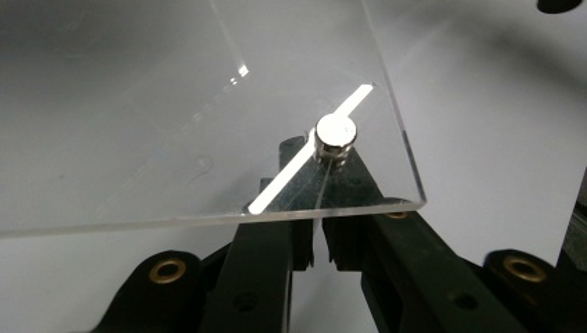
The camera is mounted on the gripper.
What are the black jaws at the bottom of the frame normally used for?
They're normally used to grip and hold objects.
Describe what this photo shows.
Black gripper jaws with brass-coloured pivots are at the corner of a clear sheet that has a shiny round metal piece and a bright diagonal strip on it, against a plain pale background.
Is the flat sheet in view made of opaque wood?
No, the sheet is clear and see-through, like acrylic or glass.
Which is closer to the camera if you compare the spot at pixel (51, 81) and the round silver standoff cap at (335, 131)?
the round silver standoff cap at (335, 131)
